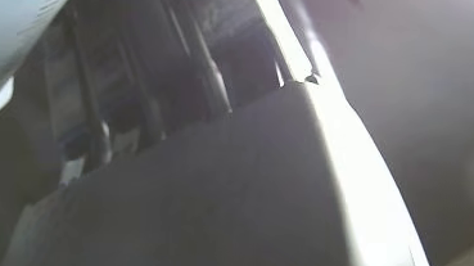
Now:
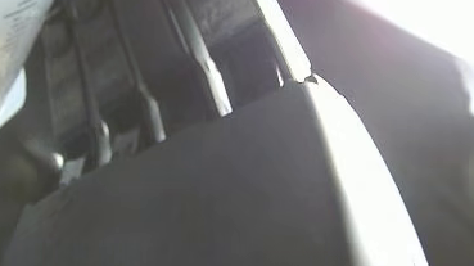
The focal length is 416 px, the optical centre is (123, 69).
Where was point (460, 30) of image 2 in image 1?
out of view
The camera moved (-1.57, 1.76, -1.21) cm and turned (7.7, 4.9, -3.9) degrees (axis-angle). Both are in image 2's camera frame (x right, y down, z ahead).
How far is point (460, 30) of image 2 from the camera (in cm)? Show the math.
Match in image 1: out of view, so can't triangulate
Depth by eye ≈ 53.3 cm
